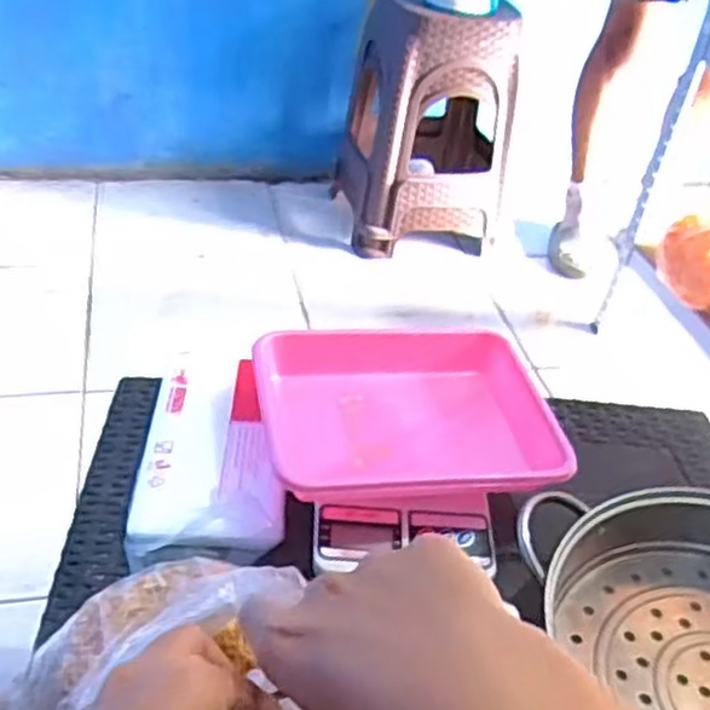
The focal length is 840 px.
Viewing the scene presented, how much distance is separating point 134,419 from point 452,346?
11.12 inches

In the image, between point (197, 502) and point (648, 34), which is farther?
point (648, 34)

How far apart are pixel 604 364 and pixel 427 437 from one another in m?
1.149

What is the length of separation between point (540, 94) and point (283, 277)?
2.938 ft

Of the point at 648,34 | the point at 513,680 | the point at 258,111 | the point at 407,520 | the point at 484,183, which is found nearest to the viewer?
the point at 513,680

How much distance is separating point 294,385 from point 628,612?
30.2 cm

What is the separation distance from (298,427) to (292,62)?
1.561 m

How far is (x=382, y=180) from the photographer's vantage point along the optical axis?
1.775 metres

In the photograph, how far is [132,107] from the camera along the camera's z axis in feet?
6.467

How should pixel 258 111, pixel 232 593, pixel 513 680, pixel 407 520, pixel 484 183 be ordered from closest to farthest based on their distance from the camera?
1. pixel 513 680
2. pixel 232 593
3. pixel 407 520
4. pixel 484 183
5. pixel 258 111

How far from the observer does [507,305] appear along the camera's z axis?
5.892 feet

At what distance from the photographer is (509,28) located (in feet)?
5.491

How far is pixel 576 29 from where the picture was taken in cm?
197.6

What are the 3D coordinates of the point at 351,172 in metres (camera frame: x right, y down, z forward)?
(-0.008, -0.415, 1.891)

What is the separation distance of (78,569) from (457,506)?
270mm

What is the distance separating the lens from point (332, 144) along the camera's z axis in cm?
212.0

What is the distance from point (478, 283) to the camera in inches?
71.03

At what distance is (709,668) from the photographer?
55.7cm

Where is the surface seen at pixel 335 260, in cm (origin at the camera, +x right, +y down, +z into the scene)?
(-4.1, -20.2, 178.2)

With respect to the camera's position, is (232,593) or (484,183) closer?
(232,593)

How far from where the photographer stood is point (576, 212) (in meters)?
1.967

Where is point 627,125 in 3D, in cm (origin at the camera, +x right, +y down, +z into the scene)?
(58.4, -49.3, 177.9)

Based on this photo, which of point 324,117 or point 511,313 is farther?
point 324,117
